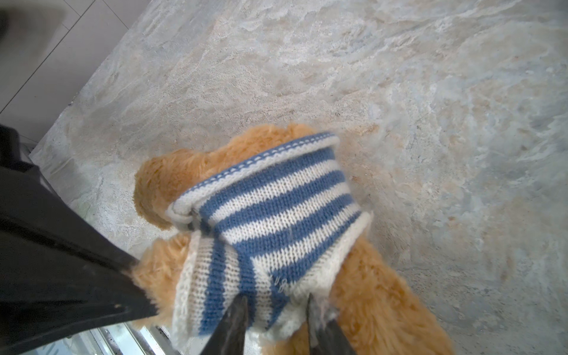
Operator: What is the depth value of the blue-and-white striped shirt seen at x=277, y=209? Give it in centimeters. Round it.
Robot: roughly 10 centimeters
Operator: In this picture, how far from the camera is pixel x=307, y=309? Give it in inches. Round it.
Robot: roughly 3 inches
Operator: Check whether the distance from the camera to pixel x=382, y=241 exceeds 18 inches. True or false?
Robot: false
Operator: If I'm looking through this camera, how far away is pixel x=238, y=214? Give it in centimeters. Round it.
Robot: roughly 10 centimeters
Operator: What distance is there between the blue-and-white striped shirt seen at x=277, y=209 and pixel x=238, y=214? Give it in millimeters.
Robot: roughly 20 millimeters
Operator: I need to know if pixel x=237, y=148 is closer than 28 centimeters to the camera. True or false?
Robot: true
